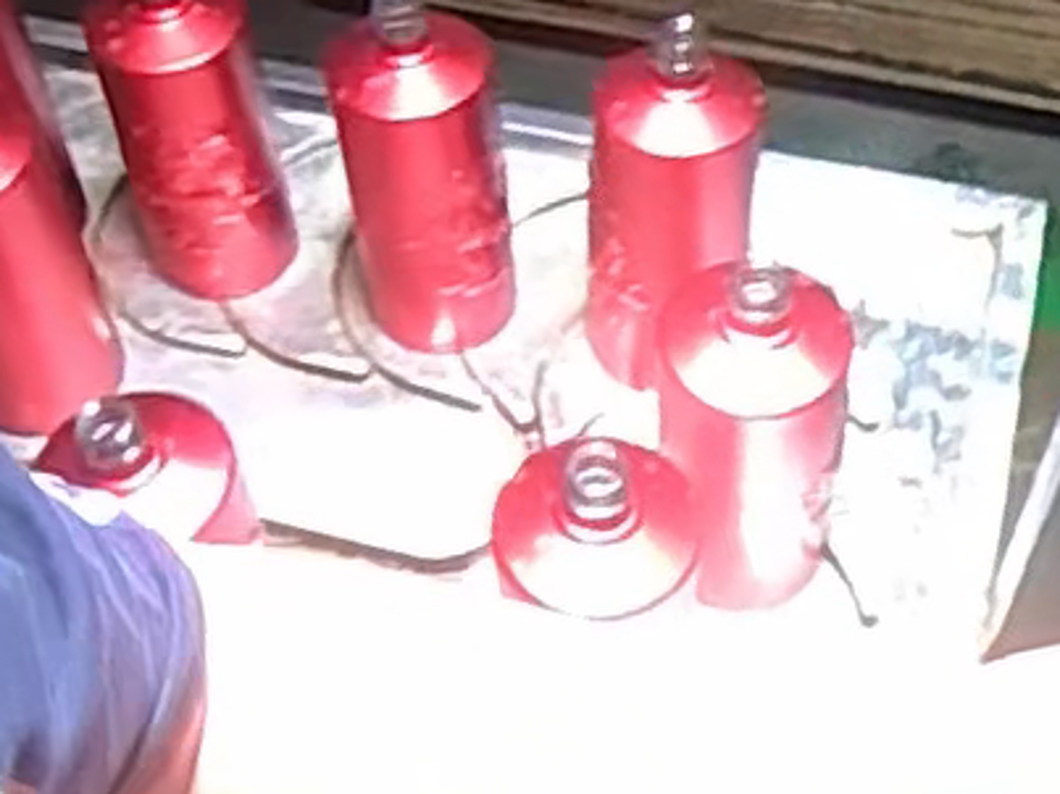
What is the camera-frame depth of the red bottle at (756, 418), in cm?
76.6
